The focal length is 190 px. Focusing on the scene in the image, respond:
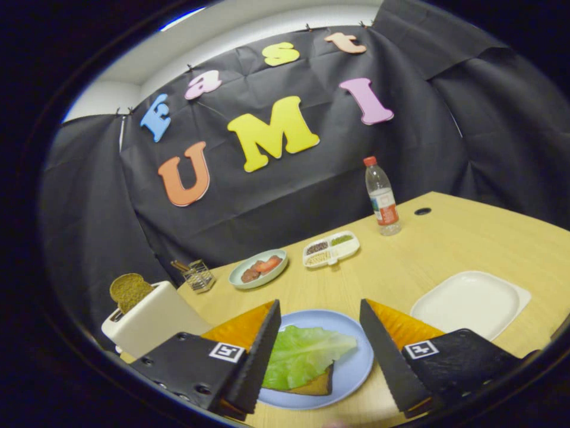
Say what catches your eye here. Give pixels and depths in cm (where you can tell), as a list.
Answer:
- brown bread slice (130, 292)
- toaster (151, 324)
- wooden table (444, 250): 27.7 cm

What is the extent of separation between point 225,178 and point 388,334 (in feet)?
2.88

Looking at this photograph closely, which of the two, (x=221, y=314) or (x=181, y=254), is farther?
(x=181, y=254)

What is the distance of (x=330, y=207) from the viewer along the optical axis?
80.8cm

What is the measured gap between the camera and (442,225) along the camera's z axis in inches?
14.18

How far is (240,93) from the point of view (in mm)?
770

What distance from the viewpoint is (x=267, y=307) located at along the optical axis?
13.2 centimetres

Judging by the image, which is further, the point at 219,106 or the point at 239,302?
the point at 219,106

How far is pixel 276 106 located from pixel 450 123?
88.5 cm

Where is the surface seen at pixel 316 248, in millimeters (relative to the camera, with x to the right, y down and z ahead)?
(93, 118, 563)

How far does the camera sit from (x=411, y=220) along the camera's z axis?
469mm

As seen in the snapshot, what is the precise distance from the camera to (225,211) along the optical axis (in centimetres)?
85.9

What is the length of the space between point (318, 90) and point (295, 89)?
0.11 metres

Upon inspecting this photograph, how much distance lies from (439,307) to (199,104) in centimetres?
125.2

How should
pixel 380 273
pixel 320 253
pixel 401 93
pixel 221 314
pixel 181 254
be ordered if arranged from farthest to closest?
pixel 181 254
pixel 401 93
pixel 320 253
pixel 221 314
pixel 380 273

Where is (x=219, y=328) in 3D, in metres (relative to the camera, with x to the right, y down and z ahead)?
(-0.046, 0.080, 0.094)

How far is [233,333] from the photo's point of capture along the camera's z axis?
0.09 m

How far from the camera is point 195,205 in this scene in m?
0.86
